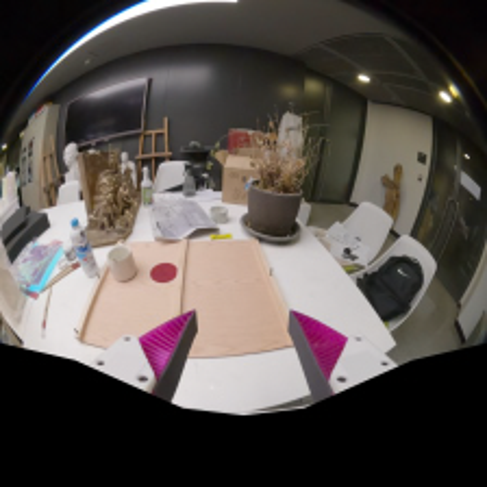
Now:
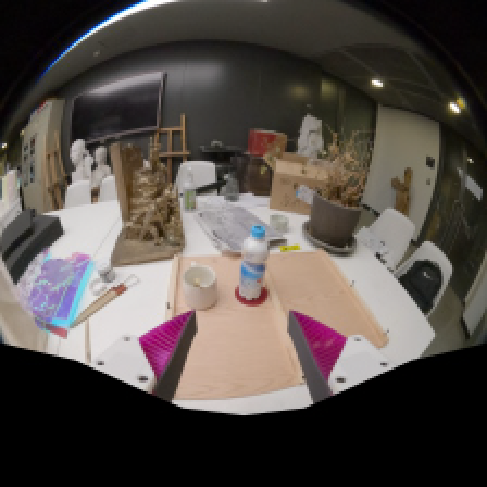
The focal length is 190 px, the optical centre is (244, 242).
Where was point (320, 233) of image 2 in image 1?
[254, 222]
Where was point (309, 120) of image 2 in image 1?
[288, 118]
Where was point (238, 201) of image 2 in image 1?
[194, 196]
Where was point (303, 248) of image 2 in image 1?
[235, 237]
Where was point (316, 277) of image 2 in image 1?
[235, 263]
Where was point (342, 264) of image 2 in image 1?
[272, 252]
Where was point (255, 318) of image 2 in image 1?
[157, 292]
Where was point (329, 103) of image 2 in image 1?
[314, 101]
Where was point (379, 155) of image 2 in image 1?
[369, 153]
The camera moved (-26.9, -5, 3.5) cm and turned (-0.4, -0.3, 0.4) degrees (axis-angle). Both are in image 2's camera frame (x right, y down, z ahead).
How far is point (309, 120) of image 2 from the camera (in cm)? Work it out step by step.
Same point in image 1: (288, 118)
Lens distortion: too large to triangulate
Depth by eye ≈ 195.4 cm
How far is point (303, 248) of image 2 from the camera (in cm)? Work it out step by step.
Same point in image 1: (235, 237)
Lens distortion: small
Corrected for the turn = (235, 237) rotated by (0.4, 0.3, -0.4) degrees = (236, 236)
Shift in x = 236 − 303 = -67 px
Pixels from centre = 236 − 244 = -8 px
Depth = (focal length × move right − pixels from centre × move ahead) / shift = (190 × (-26.9) − (-8) × 3.5) / (-67) = (-5111 − (-28)) / (-67) = -5083 / (-67) = 75.9 cm
